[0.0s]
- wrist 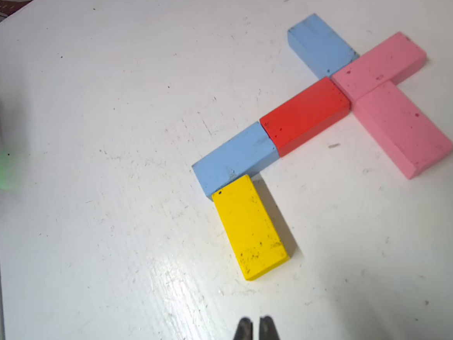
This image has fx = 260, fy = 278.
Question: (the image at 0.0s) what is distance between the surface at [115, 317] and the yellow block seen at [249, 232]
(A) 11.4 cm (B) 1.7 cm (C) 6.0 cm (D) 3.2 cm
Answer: A

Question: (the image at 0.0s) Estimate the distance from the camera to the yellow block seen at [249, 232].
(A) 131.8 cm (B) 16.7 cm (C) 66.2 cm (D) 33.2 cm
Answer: B

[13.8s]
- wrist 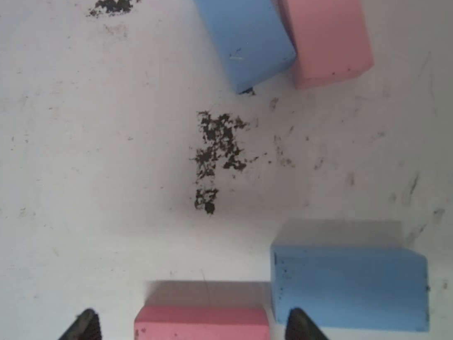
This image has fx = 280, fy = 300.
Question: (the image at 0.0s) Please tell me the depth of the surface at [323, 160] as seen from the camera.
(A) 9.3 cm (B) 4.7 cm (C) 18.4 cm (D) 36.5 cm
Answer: C

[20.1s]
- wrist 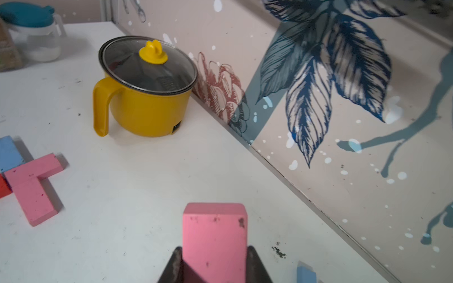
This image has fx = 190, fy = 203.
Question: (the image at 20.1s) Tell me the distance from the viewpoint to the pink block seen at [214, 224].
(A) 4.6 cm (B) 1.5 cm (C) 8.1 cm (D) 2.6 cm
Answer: C

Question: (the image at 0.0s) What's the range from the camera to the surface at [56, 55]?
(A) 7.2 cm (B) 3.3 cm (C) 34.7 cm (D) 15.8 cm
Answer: C

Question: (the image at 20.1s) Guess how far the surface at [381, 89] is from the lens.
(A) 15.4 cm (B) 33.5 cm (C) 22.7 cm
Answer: B

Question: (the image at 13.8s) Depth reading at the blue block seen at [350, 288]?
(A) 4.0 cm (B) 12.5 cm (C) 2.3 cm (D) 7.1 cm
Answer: B

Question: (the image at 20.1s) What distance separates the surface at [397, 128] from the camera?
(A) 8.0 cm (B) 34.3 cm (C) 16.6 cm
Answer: B

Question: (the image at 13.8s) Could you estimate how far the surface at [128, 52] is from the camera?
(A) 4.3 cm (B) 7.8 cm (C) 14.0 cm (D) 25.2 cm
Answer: C

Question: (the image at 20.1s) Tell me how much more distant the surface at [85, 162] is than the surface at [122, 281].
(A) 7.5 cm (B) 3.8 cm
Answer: A

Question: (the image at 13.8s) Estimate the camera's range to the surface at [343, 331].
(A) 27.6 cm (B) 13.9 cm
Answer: B

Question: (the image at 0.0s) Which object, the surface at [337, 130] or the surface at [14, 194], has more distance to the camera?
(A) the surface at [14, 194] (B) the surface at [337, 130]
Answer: A

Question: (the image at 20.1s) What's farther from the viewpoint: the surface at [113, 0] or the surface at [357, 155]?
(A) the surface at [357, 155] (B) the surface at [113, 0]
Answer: B

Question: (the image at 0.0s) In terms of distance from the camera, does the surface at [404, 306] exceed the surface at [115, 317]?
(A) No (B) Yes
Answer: A

